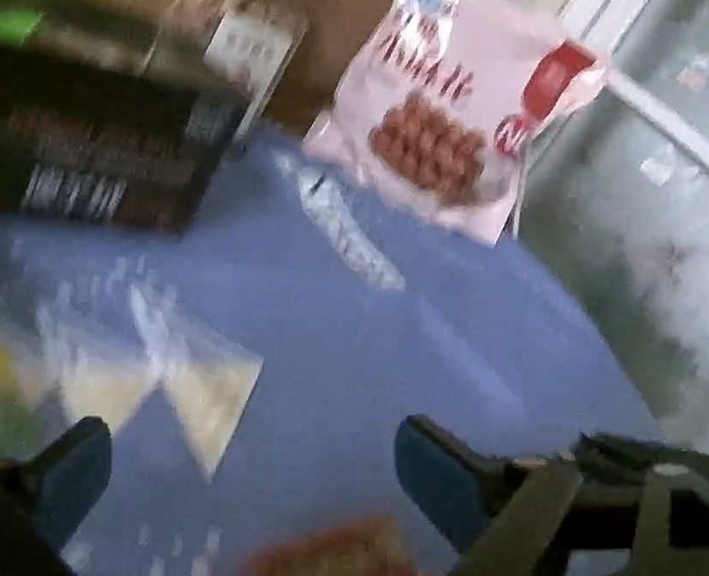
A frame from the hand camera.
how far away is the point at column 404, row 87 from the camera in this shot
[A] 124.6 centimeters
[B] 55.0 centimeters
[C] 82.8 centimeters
B
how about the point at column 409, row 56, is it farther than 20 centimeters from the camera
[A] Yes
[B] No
A
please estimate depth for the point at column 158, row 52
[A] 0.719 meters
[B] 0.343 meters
B
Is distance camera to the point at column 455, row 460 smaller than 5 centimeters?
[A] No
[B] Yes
A
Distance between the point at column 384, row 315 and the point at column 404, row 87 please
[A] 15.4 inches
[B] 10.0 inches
B
